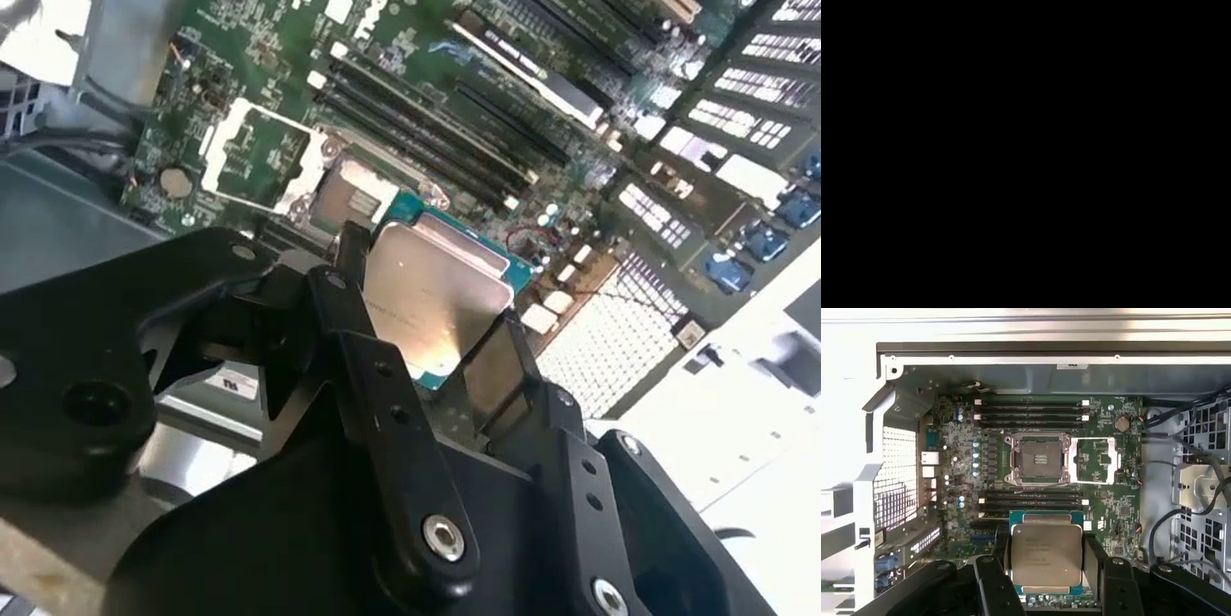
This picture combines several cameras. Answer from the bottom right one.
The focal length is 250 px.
Operator: Depth of the cpu near <1046, 554> from the viewer (cm)? Format: JSON
Robot: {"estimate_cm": 15.4}
Operator: How far away does the point at <992, 447> sit from the point where this was shot (cm)? Format: JSON
Robot: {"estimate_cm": 35.9}
Operator: Give the 3D distance separating the cpu near <1046, 554> and the point at <874, 575>. (in cm) Format: JSON
Robot: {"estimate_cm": 16.9}
Operator: In the actual world, the point at <1031, 563> is how far from the point at <877, 529> (cm)? Format: JSON
Robot: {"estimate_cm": 16.0}
Operator: Estimate the camera's range to the point at <1176, 434>. (in cm) Format: JSON
Robot: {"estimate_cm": 37.1}
